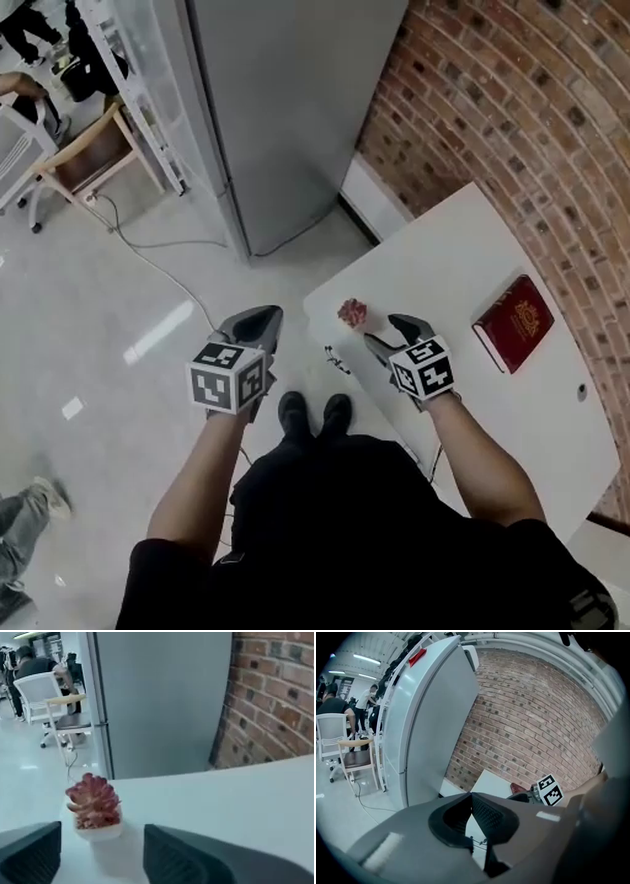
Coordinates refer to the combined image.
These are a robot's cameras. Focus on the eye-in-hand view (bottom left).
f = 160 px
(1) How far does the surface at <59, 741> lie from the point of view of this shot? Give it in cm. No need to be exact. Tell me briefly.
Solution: It's 127 centimeters away.
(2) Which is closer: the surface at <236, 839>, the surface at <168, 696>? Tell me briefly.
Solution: The surface at <236, 839>, I think.
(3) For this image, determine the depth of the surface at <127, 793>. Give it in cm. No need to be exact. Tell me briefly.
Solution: It's about 26 centimeters away.
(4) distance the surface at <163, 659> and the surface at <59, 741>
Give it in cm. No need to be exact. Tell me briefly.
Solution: Roughly 125 centimeters in a straight line.
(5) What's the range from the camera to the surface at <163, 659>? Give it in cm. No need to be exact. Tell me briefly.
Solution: About 49 centimeters.
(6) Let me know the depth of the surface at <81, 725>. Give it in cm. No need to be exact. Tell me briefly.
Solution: Roughly 130 centimeters.
